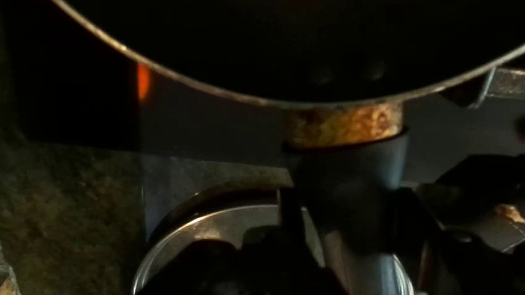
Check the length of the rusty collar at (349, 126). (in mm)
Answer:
36 millimeters
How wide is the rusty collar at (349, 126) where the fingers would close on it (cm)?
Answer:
1 centimeter
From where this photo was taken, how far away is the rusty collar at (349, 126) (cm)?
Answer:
14 centimeters
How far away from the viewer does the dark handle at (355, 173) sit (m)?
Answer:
0.14 meters
